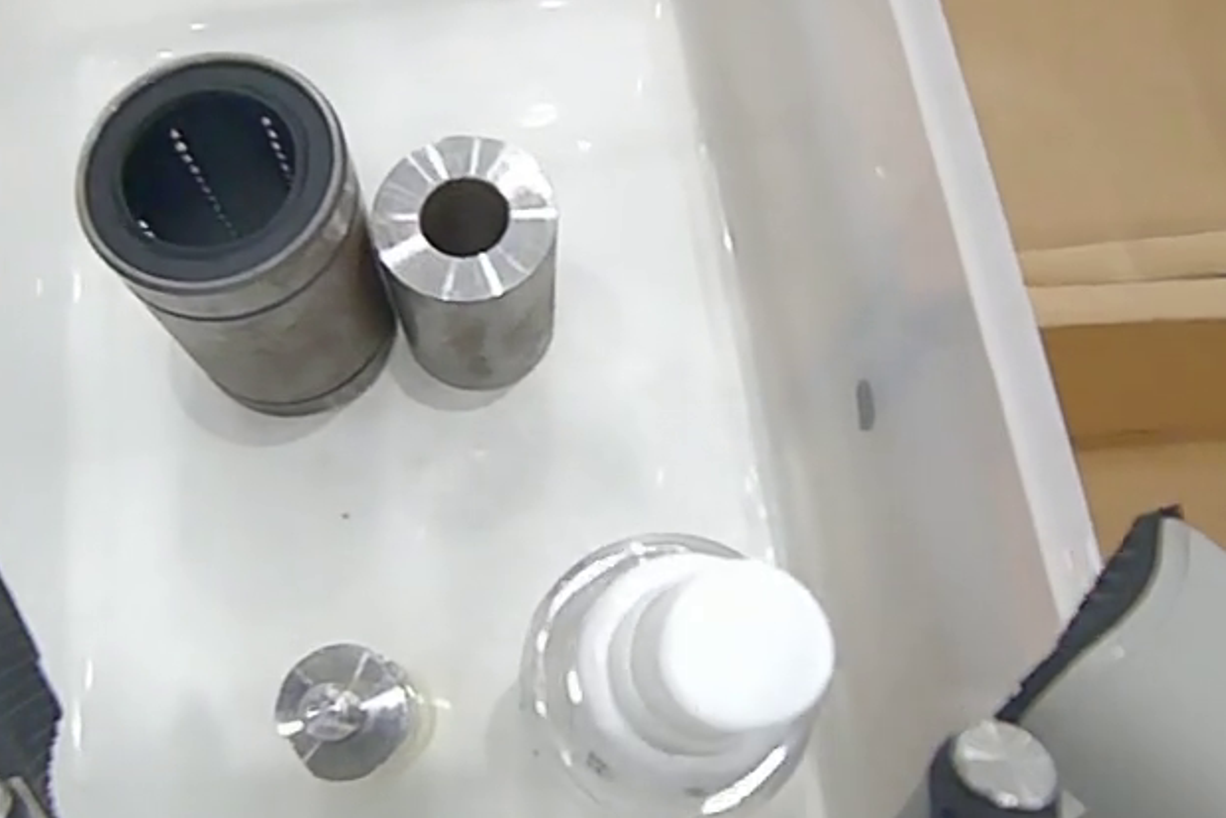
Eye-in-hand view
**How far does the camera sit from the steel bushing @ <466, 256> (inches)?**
8.2 inches

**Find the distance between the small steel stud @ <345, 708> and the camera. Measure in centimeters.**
17.2 centimeters

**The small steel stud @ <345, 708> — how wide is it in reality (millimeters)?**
25 millimeters

